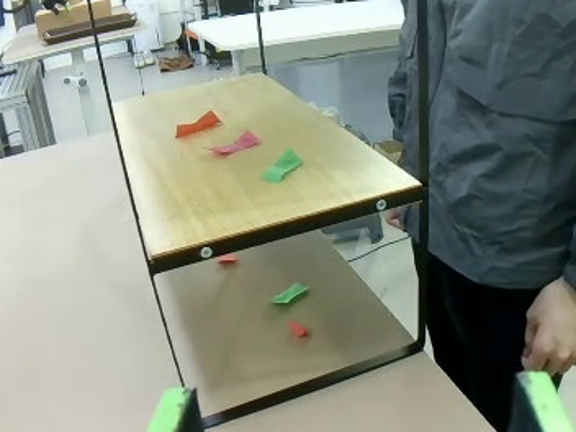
Question: i need the depth for the spot at 220,9
Report lengths in inches. Digits only.
Answer: 211.3

Question: Say the depth of the spot at 382,341. Report lengths in inches. Digits only.
Answer: 20.7

Question: I want to know how far the spot at 107,136 is from the camera. Report lengths in inches. Digits only.
Answer: 43.4

Question: Distance to the spot at 367,94 exceeds distance to the spot at 486,7 by how much, in inches? Digits only.
Answer: 107.5

